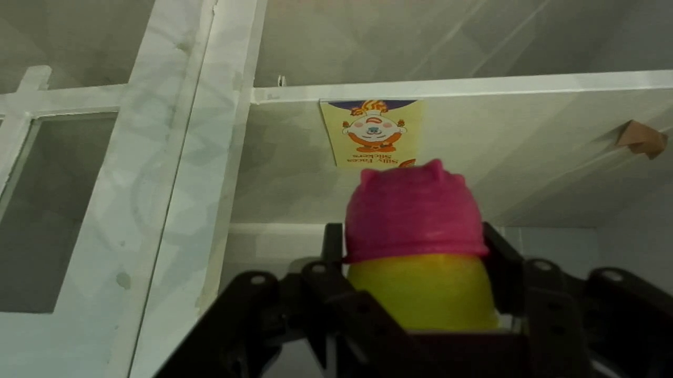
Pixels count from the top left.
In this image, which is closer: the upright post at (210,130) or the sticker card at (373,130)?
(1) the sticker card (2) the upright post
(2) the upright post
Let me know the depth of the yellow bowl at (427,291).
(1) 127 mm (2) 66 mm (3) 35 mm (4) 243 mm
(1) 127 mm
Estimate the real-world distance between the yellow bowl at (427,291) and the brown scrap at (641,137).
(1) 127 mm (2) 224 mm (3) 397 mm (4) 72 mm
(3) 397 mm
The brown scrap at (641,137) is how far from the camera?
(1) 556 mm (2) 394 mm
(2) 394 mm
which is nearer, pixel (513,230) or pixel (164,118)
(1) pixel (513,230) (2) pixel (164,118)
(2) pixel (164,118)
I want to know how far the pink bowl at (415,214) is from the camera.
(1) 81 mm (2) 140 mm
(2) 140 mm
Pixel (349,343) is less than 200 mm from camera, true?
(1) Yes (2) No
(1) Yes
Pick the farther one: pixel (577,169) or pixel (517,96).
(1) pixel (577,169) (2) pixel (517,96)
(1) pixel (577,169)
